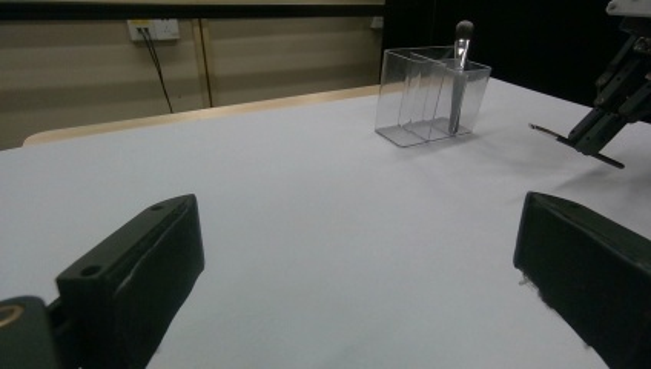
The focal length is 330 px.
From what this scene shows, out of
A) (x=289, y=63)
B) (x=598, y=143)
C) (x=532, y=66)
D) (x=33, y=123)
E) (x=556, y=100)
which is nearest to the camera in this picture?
(x=598, y=143)

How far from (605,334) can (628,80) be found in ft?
1.152

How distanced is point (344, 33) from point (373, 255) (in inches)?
65.58

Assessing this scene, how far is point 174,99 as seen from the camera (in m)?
1.419

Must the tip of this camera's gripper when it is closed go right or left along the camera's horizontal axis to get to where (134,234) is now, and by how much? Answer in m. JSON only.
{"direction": "left", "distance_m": 0.048}

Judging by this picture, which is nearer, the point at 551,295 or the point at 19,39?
the point at 551,295

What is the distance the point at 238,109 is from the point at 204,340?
0.415m

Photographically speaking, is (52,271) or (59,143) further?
(59,143)

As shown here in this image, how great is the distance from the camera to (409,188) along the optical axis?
324 millimetres

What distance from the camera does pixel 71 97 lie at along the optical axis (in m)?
1.213

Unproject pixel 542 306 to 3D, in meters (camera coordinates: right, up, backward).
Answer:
(0.139, -0.078, -0.213)

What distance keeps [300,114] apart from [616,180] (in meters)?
0.379

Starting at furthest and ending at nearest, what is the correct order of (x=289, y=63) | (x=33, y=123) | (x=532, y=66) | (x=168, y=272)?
1. (x=289, y=63)
2. (x=33, y=123)
3. (x=532, y=66)
4. (x=168, y=272)

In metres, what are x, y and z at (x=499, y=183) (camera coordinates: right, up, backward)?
(0.178, 0.001, -0.340)

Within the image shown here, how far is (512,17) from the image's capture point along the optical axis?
1.026 meters

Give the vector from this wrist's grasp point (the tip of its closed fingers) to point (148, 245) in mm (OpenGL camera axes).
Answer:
(-44, -4, 49)

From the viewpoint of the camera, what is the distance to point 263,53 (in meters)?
1.535

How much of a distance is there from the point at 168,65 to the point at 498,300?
4.810ft

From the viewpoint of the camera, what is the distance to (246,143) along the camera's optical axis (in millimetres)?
386

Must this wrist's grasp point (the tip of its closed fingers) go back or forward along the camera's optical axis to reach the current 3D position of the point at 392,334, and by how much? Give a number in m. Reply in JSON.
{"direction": "forward", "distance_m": 0.078}

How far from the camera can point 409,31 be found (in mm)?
1365

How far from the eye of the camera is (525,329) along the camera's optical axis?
0.198 metres

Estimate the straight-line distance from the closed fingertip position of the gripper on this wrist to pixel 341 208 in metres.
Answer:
0.178

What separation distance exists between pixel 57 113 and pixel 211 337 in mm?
1423

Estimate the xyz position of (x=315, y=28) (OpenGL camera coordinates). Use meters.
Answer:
(-0.051, 0.753, -1.599)

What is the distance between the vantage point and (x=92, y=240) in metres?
0.242
